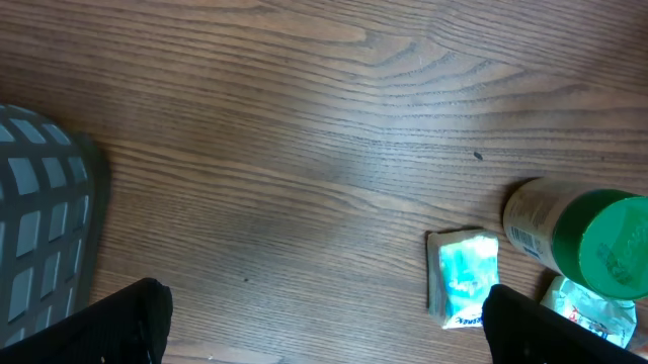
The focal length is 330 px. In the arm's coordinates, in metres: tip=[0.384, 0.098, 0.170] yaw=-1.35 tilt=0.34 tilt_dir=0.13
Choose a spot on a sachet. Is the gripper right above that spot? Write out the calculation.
Sachet: at (464, 278)
Where the gripper would land: (316, 198)
Error right in the picture ≈ 0.112 m
Error up in the picture ≈ -0.056 m
Picture right, in the arm's axes = (cos(yaw), sin(yaw)) = (cos(-1.35), sin(-1.35)) = (0.219, -0.976)
Picture up, in the arm's axes = (-sin(yaw), cos(yaw)) = (0.976, 0.219)
Move = error right · picture right + error up · picture up = 0.112 · (0.219, -0.976) + (-0.056) · (0.976, 0.219) = (-0.030, -0.122) m
Goal = tip + move = (0.384, 0.098) + (-0.030, -0.122) = (0.354, -0.024) m
Distance to move = √((-0.030)² + (-0.122)²) = 0.126 m
Lined up (within 0.02 m)? 0.126 ≥ 0.02, so no
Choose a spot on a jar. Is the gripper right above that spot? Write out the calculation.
Jar: at (592, 248)
Where the gripper would land: (316, 198)
Error right in the picture ≈ 0.164 m
Error up in the picture ≈ -0.014 m
Picture right, in the arm's axes = (cos(yaw), sin(yaw)) = (cos(-1.35), sin(-1.35)) = (0.219, -0.976)
Picture up, in the arm's axes = (-sin(yaw), cos(yaw)) = (0.976, 0.219)
Move = error right · picture right + error up · picture up = 0.164 · (0.219, -0.976) + (-0.014) · (0.976, 0.219) = (0.022, -0.163) m
Goal = tip + move = (0.384, 0.098) + (0.022, -0.163) = (0.406, -0.065) m
Distance to move = √(0.022² + (-0.163)²) = 0.164 m
Lined up (within 0.02 m)? 0.164 ≥ 0.02, so no
